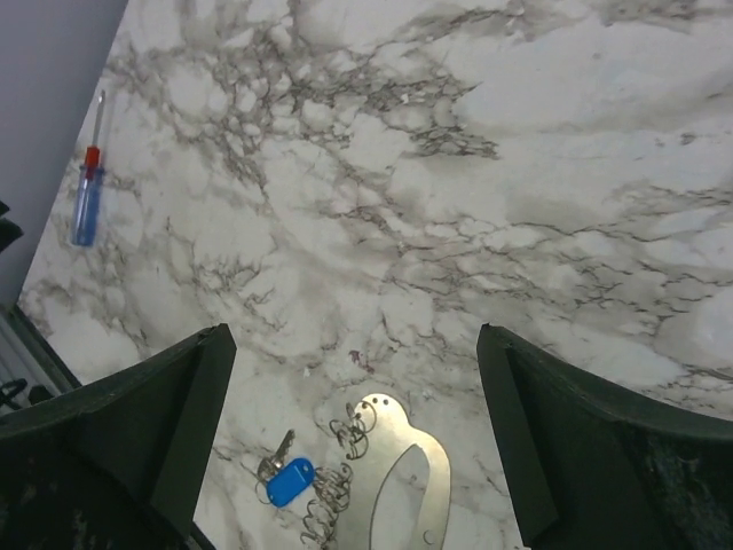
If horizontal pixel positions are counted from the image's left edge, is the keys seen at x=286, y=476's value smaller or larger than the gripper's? Smaller
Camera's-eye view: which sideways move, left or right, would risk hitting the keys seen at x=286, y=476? Left
